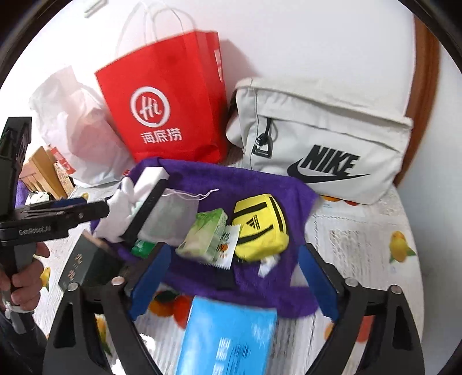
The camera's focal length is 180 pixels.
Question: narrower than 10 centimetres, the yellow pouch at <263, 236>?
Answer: yes

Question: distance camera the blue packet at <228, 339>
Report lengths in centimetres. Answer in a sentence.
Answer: The blue packet at <228, 339> is at a depth of 12.7 centimetres.

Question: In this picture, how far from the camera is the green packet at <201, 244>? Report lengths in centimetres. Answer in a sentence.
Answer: In this image, the depth of the green packet at <201, 244> is roughly 21.8 centimetres.

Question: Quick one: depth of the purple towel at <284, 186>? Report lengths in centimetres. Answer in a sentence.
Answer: The purple towel at <284, 186> has a depth from the camera of 27.8 centimetres.

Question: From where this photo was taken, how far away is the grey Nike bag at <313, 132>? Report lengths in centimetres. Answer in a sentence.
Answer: Relative to the camera, the grey Nike bag at <313, 132> sits at a depth of 23.1 centimetres.

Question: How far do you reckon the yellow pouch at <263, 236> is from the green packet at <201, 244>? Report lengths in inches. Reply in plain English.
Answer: Straight-line distance, the yellow pouch at <263, 236> to the green packet at <201, 244>: 3.1 inches.

